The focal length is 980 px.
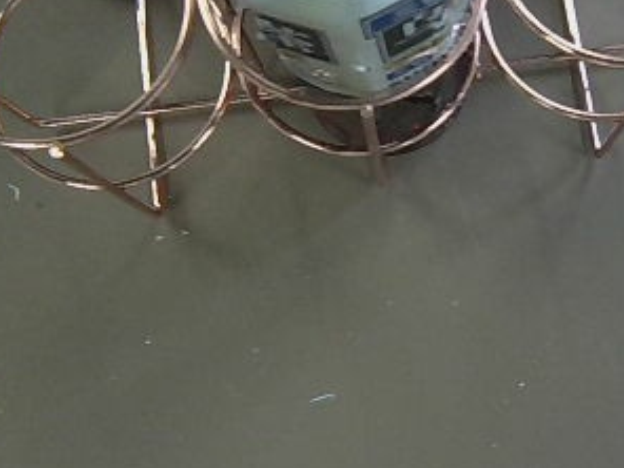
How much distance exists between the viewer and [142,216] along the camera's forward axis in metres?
0.403

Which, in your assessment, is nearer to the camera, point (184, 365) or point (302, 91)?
point (302, 91)

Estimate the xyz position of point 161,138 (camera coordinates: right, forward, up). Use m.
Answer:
(-0.060, 0.406, 0.039)

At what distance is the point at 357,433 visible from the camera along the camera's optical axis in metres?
0.380

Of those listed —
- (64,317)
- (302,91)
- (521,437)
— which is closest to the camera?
(302,91)

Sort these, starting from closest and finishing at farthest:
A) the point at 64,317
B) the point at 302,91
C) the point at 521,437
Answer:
the point at 302,91, the point at 521,437, the point at 64,317

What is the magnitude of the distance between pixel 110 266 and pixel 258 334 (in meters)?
0.064

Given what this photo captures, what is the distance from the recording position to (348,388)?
0.383 m

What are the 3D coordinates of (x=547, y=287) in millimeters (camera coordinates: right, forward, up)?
(92, 381, -22)

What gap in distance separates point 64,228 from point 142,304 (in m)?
0.044

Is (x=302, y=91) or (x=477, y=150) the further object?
(x=477, y=150)

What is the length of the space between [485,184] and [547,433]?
0.100 m

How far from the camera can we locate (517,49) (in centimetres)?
39.6

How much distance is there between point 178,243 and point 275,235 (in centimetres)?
3.8

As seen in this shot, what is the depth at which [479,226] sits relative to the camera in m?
0.387

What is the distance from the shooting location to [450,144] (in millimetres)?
394

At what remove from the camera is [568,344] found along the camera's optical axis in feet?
1.235

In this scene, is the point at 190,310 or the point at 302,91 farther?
the point at 190,310

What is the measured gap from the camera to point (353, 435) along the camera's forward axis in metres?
0.380

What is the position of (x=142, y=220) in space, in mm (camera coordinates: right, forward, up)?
(-67, 403, 6)

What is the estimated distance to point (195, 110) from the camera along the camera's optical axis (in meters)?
0.406

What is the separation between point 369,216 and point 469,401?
82 mm

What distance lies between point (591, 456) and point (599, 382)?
28mm
